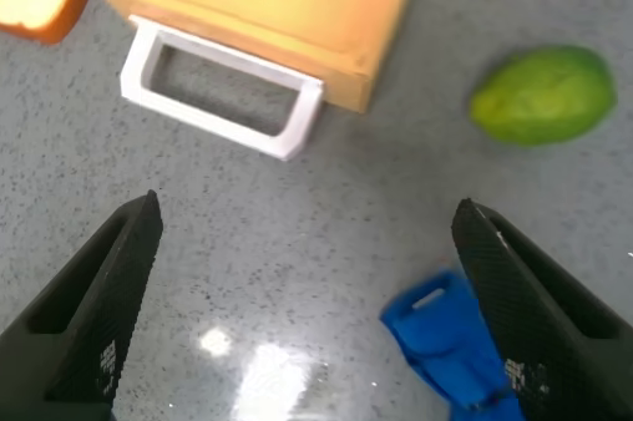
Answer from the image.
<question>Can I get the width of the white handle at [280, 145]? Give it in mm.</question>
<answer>I'd say 58 mm.</answer>
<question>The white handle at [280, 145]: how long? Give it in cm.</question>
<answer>Best guess, 14.7 cm.</answer>
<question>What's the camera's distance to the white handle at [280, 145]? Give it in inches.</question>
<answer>The depth is 11.1 in.</answer>
